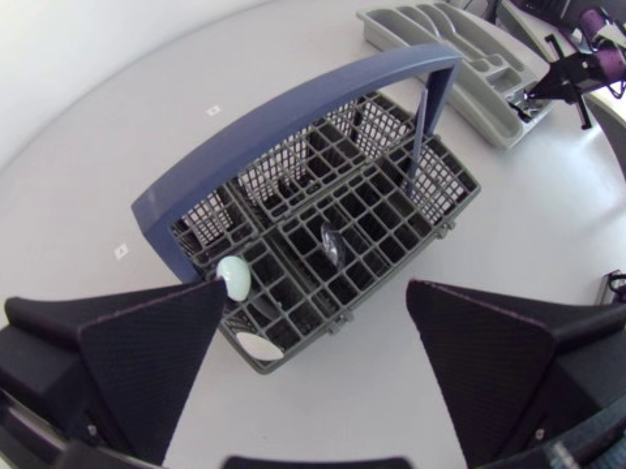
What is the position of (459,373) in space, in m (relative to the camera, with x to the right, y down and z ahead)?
(0.041, 0.040, 0.070)

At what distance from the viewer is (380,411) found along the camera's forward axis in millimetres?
254

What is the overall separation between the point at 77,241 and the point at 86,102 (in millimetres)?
302

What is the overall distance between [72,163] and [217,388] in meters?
0.40

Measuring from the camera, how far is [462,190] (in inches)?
8.76

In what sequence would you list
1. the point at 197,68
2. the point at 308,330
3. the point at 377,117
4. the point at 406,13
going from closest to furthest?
the point at 308,330 → the point at 377,117 → the point at 197,68 → the point at 406,13

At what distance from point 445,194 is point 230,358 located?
0.25 m

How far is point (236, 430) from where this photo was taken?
242 mm

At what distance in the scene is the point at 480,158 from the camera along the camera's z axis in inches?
14.70

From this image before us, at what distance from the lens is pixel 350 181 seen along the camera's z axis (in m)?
0.21

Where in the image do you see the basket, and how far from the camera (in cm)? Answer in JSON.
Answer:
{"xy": [368, 266], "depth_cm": 19.1}

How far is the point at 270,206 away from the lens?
8.04 inches

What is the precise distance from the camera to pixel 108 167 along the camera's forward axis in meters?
0.35

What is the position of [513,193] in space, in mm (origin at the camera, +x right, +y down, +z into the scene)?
(289, -54, 354)

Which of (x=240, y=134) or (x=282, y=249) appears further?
(x=282, y=249)

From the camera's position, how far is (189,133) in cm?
37.0

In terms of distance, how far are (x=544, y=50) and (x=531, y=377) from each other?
3.539 ft

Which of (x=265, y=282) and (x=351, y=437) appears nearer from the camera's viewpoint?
(x=265, y=282)
